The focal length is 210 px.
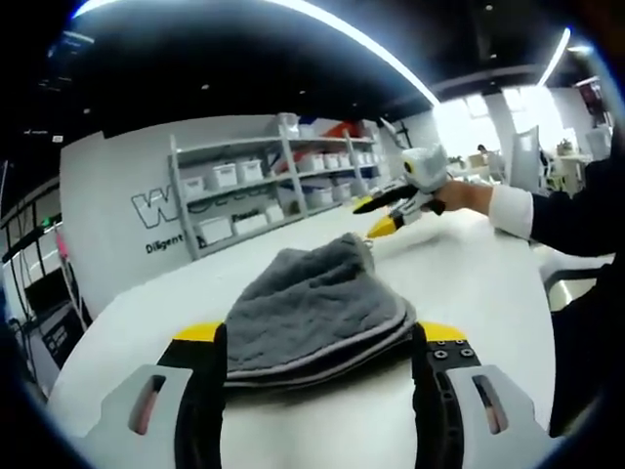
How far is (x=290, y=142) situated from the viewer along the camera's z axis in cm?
290.1

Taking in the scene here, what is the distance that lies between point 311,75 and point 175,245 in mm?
3263

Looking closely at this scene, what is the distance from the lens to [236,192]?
2.865 metres

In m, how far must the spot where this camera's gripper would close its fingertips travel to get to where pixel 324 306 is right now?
0.063

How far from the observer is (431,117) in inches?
179.20

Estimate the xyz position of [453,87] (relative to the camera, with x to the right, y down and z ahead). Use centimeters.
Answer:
(361.4, -384.4, 345.7)

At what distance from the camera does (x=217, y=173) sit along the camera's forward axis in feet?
6.663

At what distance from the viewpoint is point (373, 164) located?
14.706 ft

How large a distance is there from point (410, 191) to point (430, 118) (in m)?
6.164

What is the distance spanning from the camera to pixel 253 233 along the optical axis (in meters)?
2.601

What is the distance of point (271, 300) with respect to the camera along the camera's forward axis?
0.705 ft

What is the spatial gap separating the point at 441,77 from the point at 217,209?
536.5 cm

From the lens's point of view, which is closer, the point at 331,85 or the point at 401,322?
the point at 401,322

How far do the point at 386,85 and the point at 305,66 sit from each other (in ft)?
6.962

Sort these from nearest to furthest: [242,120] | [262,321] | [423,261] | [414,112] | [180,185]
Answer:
[262,321] → [423,261] → [180,185] → [242,120] → [414,112]

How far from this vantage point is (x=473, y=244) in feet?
0.846

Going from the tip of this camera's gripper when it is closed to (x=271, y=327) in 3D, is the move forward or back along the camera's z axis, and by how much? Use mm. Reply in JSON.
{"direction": "forward", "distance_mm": 49}

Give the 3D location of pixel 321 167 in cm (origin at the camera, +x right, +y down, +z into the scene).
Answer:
(9.7, -109.4, 328.7)

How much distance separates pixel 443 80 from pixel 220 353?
566.5 cm

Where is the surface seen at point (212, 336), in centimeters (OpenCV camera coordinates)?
(-5.2, 5.1, 8.5)

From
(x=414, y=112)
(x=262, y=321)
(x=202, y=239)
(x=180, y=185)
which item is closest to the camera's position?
(x=262, y=321)

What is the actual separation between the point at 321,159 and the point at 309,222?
95.41 inches

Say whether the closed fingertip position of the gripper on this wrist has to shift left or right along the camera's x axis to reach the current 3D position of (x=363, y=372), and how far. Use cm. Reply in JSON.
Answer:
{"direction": "right", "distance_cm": 3.8}

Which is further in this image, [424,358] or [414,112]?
[414,112]

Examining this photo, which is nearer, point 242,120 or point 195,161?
point 195,161

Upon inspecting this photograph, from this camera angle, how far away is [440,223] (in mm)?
423

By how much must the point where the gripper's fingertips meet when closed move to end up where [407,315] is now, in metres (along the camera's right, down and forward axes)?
(0.070, 0.009, 0.009)
